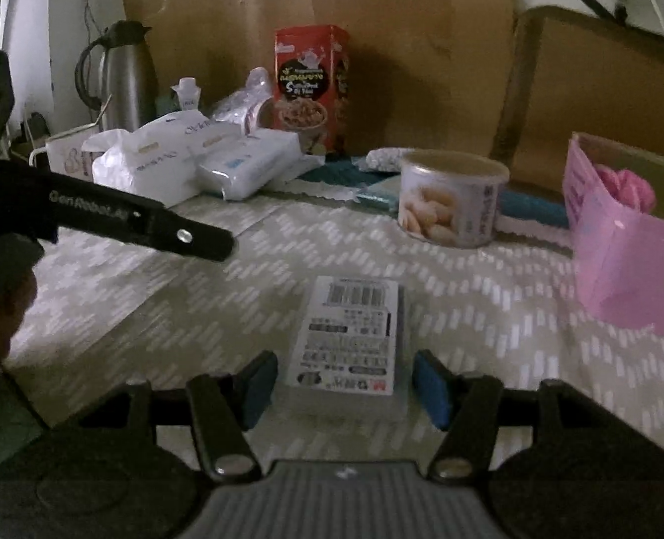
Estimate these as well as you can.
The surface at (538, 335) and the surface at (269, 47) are 58 centimetres apart.
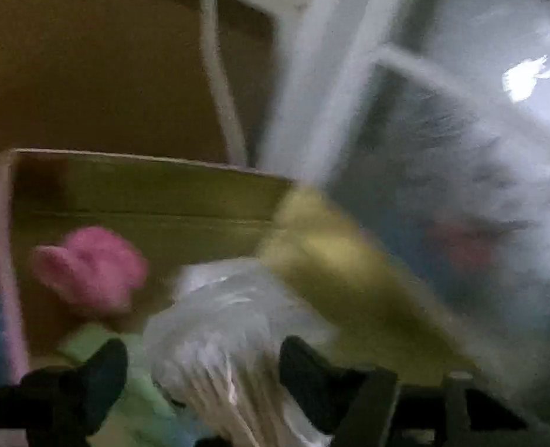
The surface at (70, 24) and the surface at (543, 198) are 44 centimetres apart.
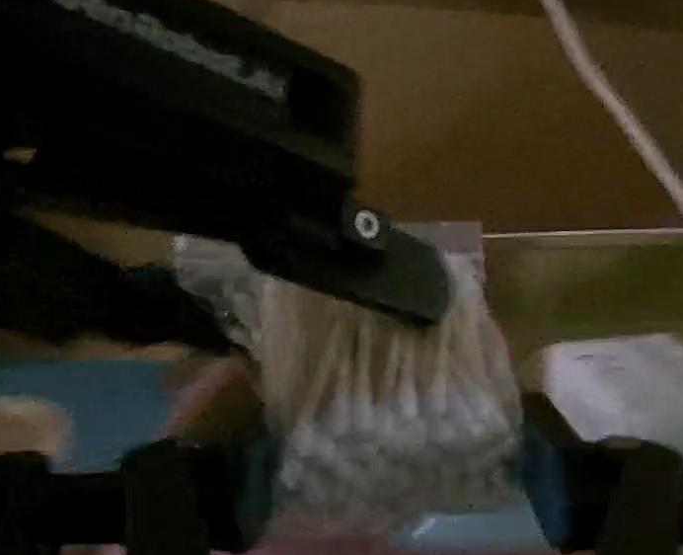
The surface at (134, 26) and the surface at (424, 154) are 37 centimetres apart.
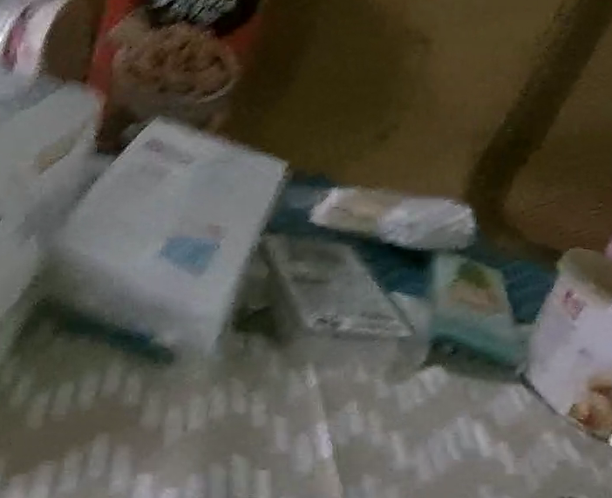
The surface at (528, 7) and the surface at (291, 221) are 26 centimetres apart.
